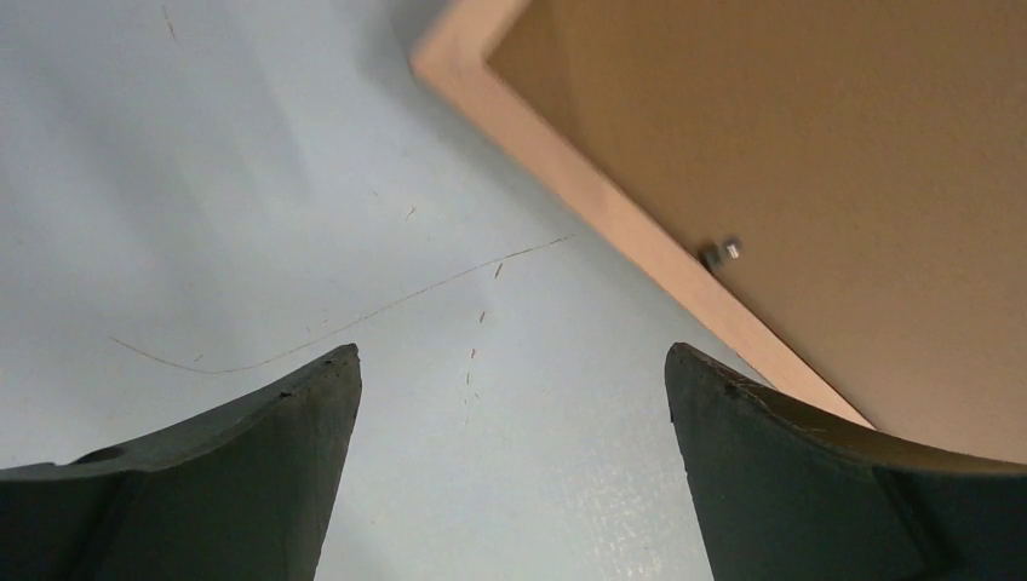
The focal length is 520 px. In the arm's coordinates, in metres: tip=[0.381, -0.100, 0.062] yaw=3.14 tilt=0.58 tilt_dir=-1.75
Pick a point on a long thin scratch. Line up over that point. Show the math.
Long thin scratch: pixel (365, 317)
Where the gripper would land: (497, 301)
Offset right in the picture: about -0.049 m
Offset up in the picture: about -0.004 m
Picture right, in the arm's axes = (cos(yaw), sin(yaw)) = (cos(3.14), sin(3.14)) = (-1.000, 0.002)
Picture up, in the arm's axes = (-sin(yaw), cos(yaw)) = (-0.002, -1.000)
Move = offset right * picture right + offset up * picture up = -0.049 * (-1.000, 0.002) + (-0.004) * (-0.002, -1.000) = (0.049, 0.004) m
Goal = tip + move = (0.381, -0.100) + (0.049, 0.004) = (0.430, -0.096) m
Distance to move = sqrt(0.049^2 + 0.004^2) = 0.049 m
Already lined up (within 0.02 m)? 0.049 >= 0.02, so no
